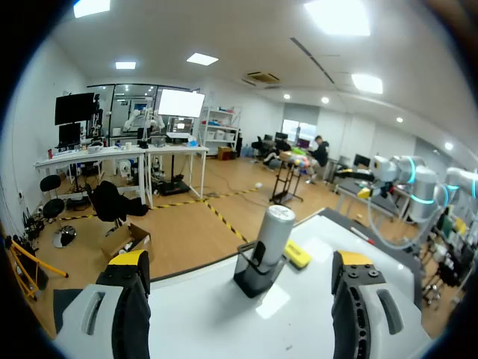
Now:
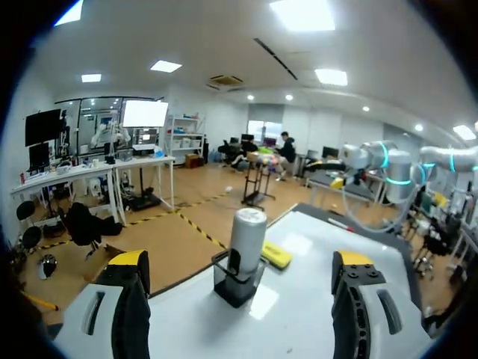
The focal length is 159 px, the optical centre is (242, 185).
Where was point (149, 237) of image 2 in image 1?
[174, 222]
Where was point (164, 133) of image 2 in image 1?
[199, 124]
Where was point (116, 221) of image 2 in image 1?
[143, 202]
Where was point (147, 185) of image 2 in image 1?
[178, 172]
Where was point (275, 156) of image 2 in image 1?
[308, 158]
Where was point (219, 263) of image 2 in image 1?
[244, 253]
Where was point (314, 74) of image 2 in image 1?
[350, 79]
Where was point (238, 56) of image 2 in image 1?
[276, 54]
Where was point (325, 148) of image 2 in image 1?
[357, 156]
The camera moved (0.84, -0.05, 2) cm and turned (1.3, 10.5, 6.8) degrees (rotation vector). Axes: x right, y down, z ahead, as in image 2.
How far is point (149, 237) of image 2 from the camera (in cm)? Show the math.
Match in image 1: (174, 222)
Lens distortion: too large to triangulate
Estimated depth ≈ 142.3 cm
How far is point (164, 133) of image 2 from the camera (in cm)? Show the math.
Match in image 1: (199, 124)
Lens distortion: too large to triangulate
Estimated depth ≈ 419.2 cm
